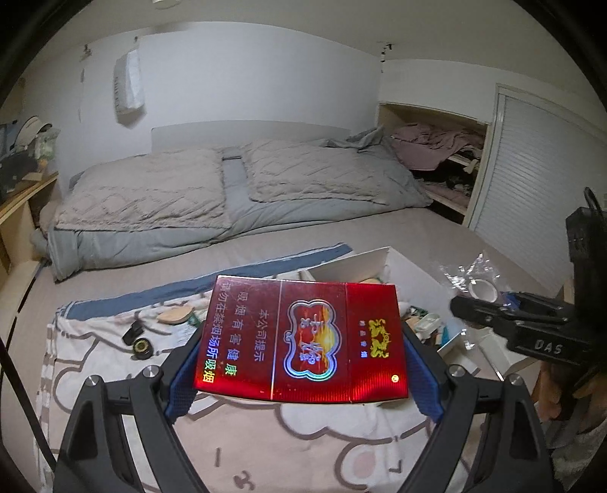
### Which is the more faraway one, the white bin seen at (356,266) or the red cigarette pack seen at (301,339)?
the white bin

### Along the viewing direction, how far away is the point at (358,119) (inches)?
50.7 in

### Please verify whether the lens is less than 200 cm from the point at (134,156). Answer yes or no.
yes

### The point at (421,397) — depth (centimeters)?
7.1 cm

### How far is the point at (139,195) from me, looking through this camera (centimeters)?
65.7 cm

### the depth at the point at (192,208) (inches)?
28.9 in

